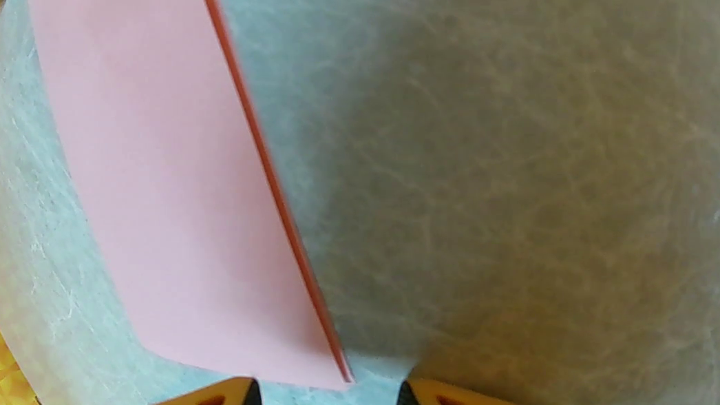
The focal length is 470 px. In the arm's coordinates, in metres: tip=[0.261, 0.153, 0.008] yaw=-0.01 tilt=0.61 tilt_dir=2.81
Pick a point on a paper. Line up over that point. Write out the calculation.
Paper: pixel (184, 206)
Spot straight below the gripper: (349, 366)
Error right in the image ≈ -0.047 m
Error up in the image ≈ 0.029 m
Image right, in the arm's axes = (cos(yaw), sin(yaw)) = (cos(-0.01), sin(-0.01)) = (1.000, -0.010)
Image up, in the arm's axes = (-sin(yaw), cos(yaw)) = (0.010, 1.000)
Move = error right × image right + error up × image up = -0.047 × (1.000, -0.010) + 0.029 × (0.010, 1.000) = (-0.047, 0.029) m
Target = tip + move = (0.261, 0.153) + (-0.047, 0.029) = (0.214, 0.182) m
Distance to move = √((-0.047)² + 0.029²) = 0.055 m
Already lined up (within 0.02 m)? 0.055 ≥ 0.02, so no
